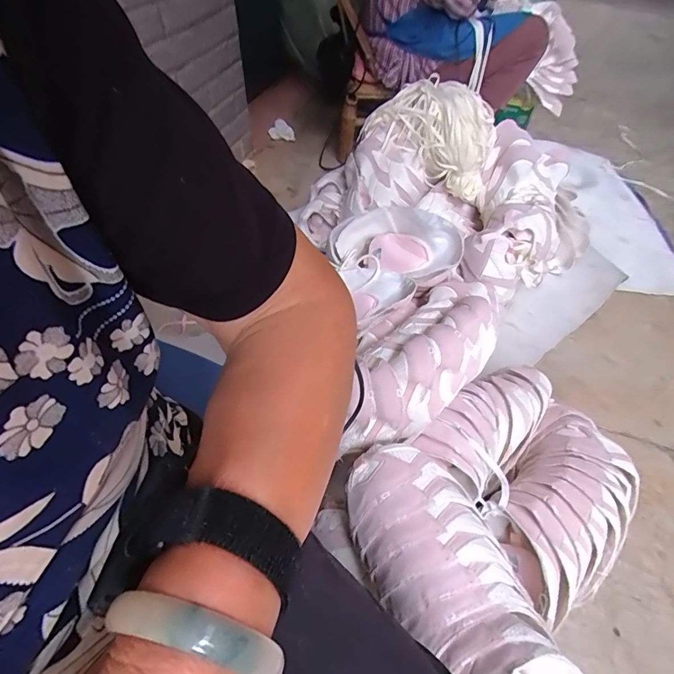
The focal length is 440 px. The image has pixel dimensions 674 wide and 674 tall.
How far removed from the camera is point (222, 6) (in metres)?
1.065

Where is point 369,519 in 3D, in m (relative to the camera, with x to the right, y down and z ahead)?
(0.037, 0.206, 0.493)

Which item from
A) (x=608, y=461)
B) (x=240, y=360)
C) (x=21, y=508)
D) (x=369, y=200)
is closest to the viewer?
(x=21, y=508)

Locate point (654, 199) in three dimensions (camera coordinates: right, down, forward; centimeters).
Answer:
(99.7, -43.2, 137.1)

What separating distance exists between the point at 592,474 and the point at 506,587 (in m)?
0.281

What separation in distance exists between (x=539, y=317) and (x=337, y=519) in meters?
0.671

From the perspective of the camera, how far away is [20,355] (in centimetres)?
15.8

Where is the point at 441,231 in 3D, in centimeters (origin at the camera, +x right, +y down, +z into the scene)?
(16.6, -16.8, 69.8)

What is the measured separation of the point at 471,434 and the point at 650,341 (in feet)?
2.039

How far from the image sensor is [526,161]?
0.961 meters

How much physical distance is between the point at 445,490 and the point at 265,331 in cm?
36.5

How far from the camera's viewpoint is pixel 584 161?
1514 millimetres

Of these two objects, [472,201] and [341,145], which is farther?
[341,145]

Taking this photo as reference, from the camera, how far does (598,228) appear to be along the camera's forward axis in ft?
4.106

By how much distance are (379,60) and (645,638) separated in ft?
4.381

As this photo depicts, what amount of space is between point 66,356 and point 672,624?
876mm

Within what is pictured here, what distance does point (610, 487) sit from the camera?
24.58 inches

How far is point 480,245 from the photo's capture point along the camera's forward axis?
35.64 inches

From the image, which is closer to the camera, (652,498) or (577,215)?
(652,498)

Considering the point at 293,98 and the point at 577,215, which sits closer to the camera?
the point at 577,215

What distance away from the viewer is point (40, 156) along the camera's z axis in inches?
5.71

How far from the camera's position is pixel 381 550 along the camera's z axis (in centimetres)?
47.7

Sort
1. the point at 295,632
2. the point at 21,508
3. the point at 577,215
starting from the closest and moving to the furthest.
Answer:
1. the point at 21,508
2. the point at 295,632
3. the point at 577,215
